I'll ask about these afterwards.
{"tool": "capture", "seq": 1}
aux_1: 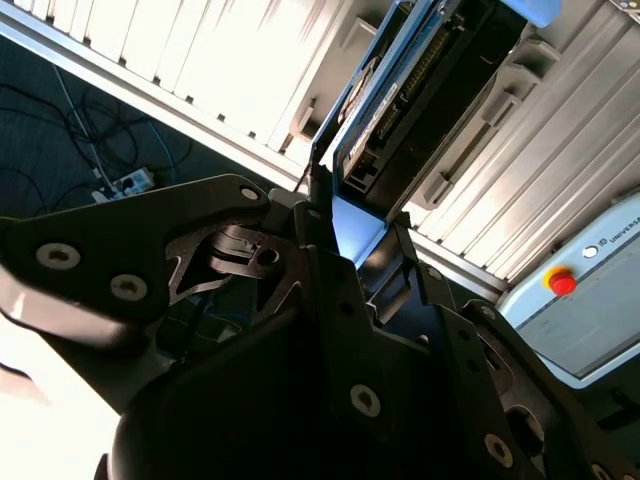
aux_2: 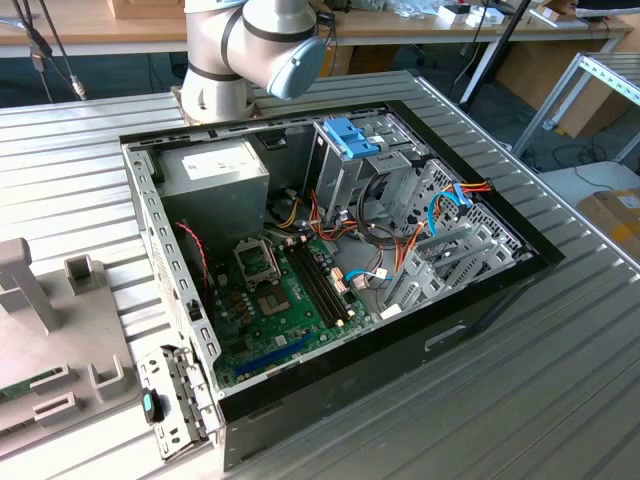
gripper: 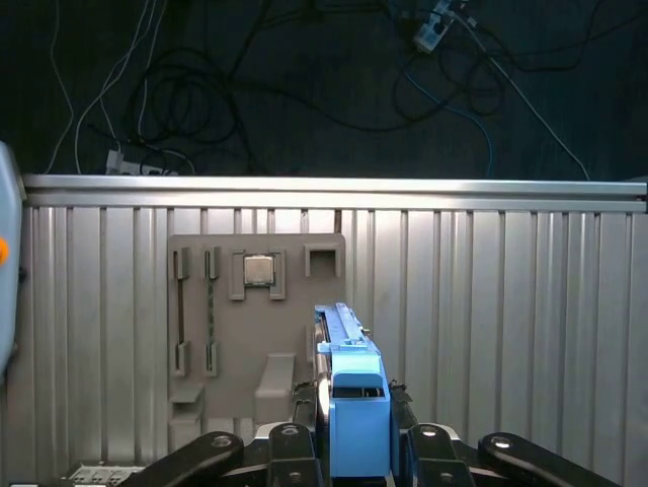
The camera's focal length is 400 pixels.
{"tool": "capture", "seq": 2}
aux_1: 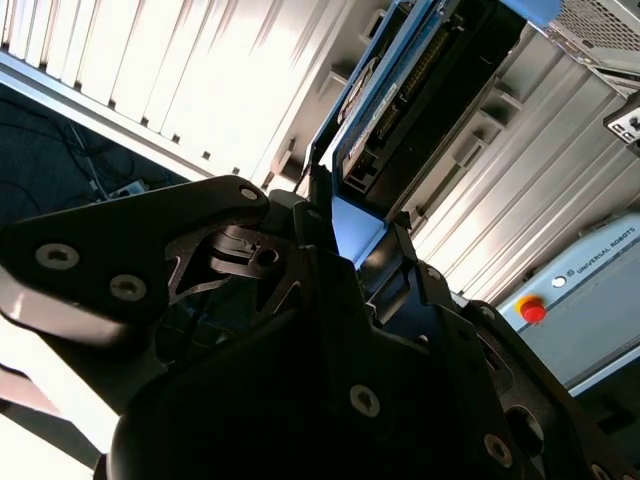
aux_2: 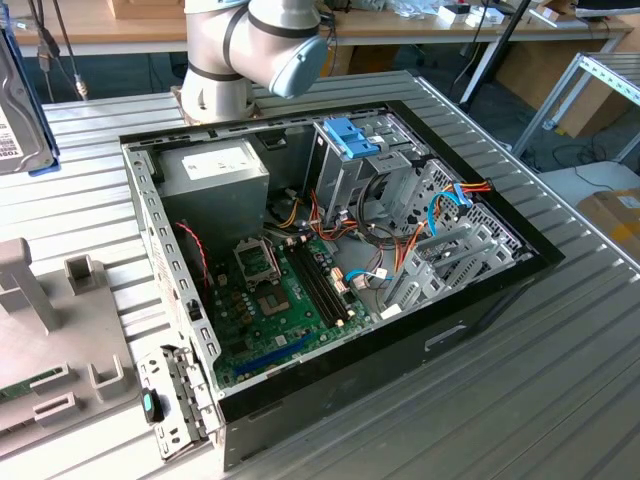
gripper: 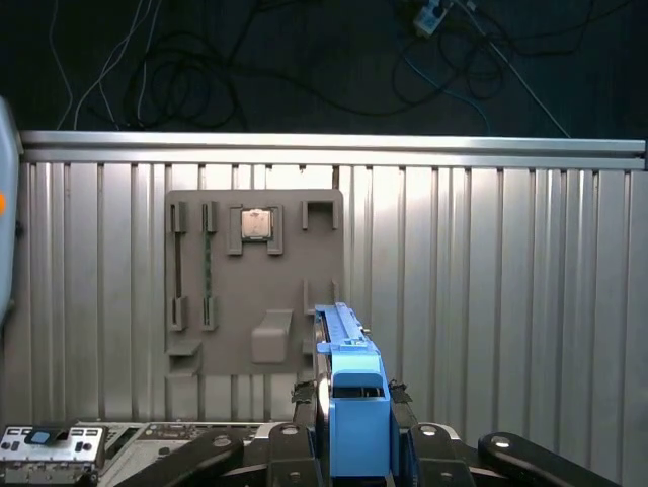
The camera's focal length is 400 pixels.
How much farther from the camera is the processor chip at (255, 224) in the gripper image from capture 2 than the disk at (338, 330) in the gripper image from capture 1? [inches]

10.4

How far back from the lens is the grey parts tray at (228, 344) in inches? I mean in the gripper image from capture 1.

18.4

